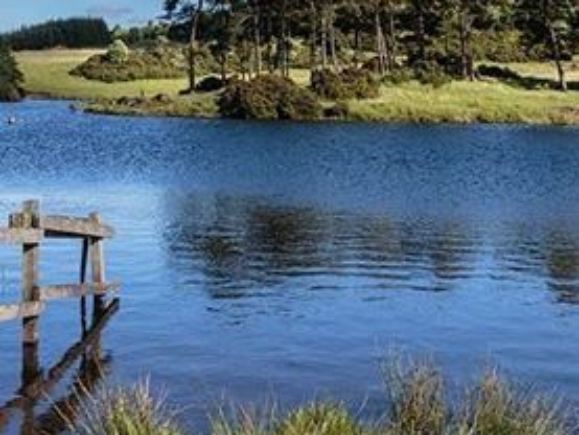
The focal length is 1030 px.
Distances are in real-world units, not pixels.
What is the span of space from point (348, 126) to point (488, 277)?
1949 inches

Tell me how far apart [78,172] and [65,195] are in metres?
8.02

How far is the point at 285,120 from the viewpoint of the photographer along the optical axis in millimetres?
75339

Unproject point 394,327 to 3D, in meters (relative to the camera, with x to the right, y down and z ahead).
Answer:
(1.49, 1.58, 15.18)

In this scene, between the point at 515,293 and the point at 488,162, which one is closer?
the point at 515,293

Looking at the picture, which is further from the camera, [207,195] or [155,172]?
[155,172]

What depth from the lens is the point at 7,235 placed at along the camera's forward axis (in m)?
11.9

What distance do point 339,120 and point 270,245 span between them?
171 feet

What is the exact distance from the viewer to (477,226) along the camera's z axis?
2712 cm

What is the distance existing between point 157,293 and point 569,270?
841 centimetres

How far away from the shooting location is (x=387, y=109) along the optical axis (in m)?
76.3

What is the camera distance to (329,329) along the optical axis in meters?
14.8

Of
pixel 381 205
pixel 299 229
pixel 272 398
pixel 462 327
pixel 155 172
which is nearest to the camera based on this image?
pixel 272 398

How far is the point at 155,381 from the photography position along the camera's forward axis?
11.8 m

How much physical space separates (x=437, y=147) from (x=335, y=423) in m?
45.4

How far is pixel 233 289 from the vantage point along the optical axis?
17797 millimetres

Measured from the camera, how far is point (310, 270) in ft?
65.3

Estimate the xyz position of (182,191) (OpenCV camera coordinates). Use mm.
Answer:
(-3526, -862, 33940)

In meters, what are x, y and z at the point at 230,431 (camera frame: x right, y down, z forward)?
(-0.47, 1.68, 8.17)

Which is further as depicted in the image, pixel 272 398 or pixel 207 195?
pixel 207 195

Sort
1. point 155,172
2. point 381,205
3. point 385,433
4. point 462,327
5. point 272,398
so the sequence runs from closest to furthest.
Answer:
point 385,433 < point 272,398 < point 462,327 < point 381,205 < point 155,172

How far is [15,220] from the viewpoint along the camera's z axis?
12.5 metres

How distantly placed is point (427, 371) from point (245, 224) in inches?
647
